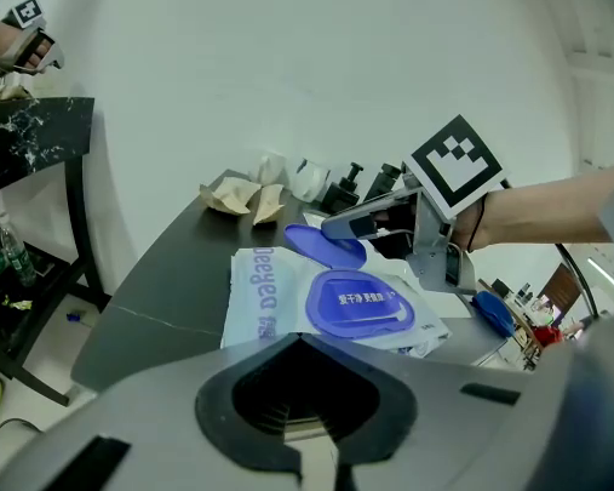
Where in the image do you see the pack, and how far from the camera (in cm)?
[263, 296], 11.4 cm

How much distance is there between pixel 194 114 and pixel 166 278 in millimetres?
408

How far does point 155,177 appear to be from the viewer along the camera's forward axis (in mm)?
361

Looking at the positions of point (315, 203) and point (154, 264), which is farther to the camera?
point (315, 203)

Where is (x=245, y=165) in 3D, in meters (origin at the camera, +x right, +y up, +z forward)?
(-0.147, 0.195, 0.407)

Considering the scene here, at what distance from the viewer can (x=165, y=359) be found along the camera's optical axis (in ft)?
0.21

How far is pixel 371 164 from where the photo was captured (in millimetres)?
469

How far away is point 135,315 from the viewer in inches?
2.89

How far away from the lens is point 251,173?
37.4cm

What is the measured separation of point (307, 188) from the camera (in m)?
0.41

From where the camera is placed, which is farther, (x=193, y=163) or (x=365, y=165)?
(x=365, y=165)

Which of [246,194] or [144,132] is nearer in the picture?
[246,194]

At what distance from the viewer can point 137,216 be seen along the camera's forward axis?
39.6 centimetres

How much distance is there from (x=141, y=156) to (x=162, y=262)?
16.93 inches

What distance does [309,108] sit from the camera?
0.36 metres

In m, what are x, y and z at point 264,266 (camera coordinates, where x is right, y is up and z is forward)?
(-0.030, -0.015, 0.126)

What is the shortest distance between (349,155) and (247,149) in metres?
0.26

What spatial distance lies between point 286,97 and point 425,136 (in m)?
0.41

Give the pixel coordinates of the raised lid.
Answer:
(322, 244)
